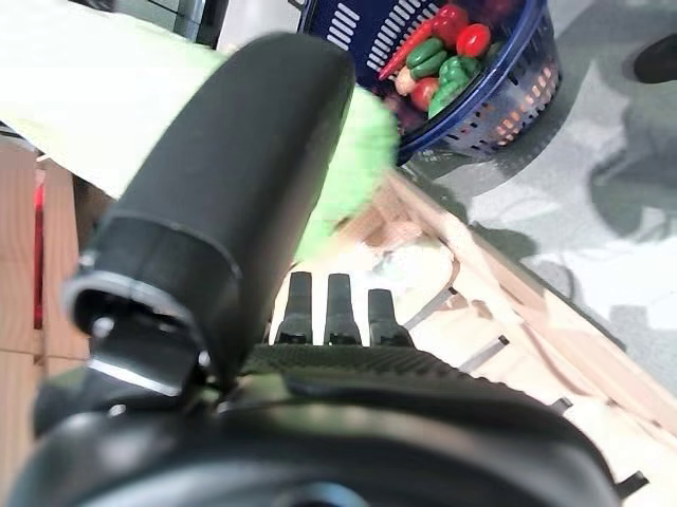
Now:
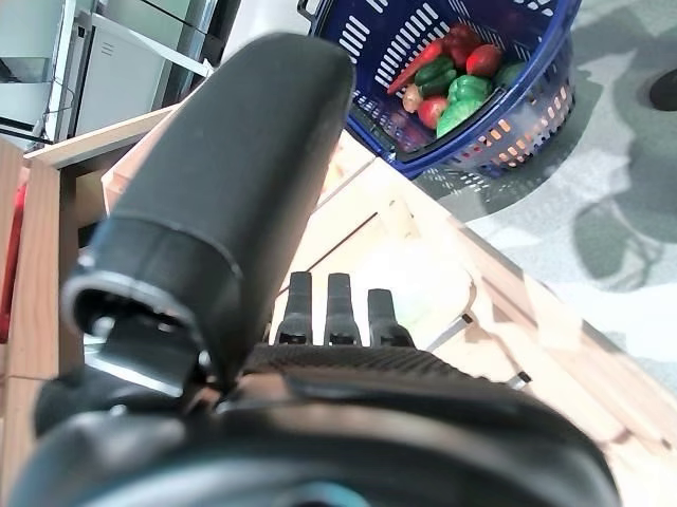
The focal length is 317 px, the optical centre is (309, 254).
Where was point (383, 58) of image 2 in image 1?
[374, 43]
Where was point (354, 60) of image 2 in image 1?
[346, 47]
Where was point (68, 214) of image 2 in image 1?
[83, 212]
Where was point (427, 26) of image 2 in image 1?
[416, 9]
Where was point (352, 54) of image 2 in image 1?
[343, 41]
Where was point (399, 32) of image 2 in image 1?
[388, 16]
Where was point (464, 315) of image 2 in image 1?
[450, 288]
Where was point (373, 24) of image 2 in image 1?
[363, 10]
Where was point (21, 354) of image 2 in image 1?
[56, 338]
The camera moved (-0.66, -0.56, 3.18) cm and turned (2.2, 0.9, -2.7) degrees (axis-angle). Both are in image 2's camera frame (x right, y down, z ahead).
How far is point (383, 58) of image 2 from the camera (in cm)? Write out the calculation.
Match in image 1: (374, 43)
Lens distortion: small
With the camera's turn undone = (374, 43) rotated by (-2.2, -0.9, 2.7) degrees = (377, 64)
Parallax in x = 377 − 383 = -6 px, too small to triangulate
Estimated depth ≈ 69.0 cm
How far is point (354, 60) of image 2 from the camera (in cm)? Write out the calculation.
Match in image 1: (346, 47)
Lens distortion: small
With the camera's turn undone = (346, 47) rotated by (-2.2, -0.9, 2.7) degrees = (349, 66)
Parallax in y = 66 − 60 = 6 px, too small to triangulate
Estimated depth ≈ 67.8 cm
